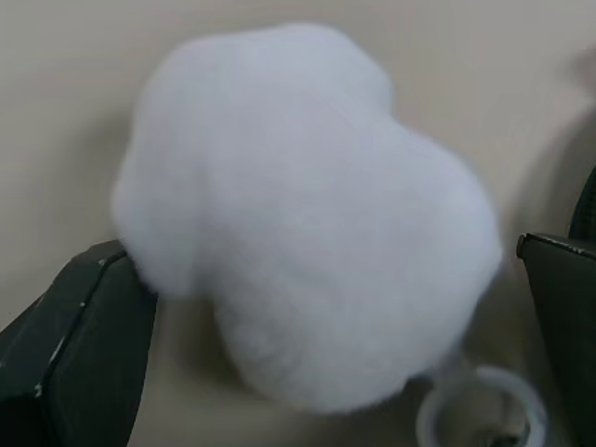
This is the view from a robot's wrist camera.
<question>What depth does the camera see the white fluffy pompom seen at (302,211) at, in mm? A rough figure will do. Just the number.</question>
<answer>75</answer>
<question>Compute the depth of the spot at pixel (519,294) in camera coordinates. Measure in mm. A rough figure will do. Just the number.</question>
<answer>106</answer>
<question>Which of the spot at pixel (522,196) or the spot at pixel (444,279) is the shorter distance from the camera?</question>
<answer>spot at pixel (444,279)</answer>
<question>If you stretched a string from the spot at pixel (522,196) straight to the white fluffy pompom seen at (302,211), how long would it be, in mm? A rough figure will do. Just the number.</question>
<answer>60</answer>
